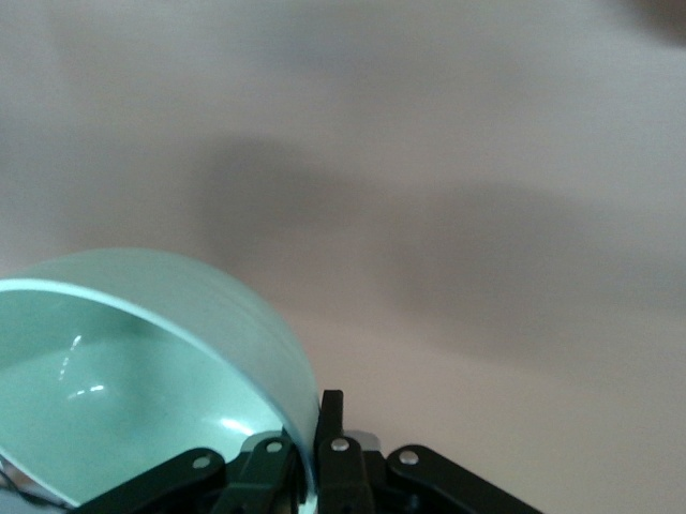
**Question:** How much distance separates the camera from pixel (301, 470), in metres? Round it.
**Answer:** 0.13 meters

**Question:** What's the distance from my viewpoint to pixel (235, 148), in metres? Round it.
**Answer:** 0.31 meters

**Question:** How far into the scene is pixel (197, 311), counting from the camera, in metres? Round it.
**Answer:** 0.11 meters

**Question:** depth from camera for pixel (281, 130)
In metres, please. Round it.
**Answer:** 0.29 meters

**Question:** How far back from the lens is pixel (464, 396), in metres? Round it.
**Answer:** 0.36 meters

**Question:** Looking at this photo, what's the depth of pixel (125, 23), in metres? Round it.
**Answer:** 0.29 meters

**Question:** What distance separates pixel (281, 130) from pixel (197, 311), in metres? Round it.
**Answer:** 0.21 meters

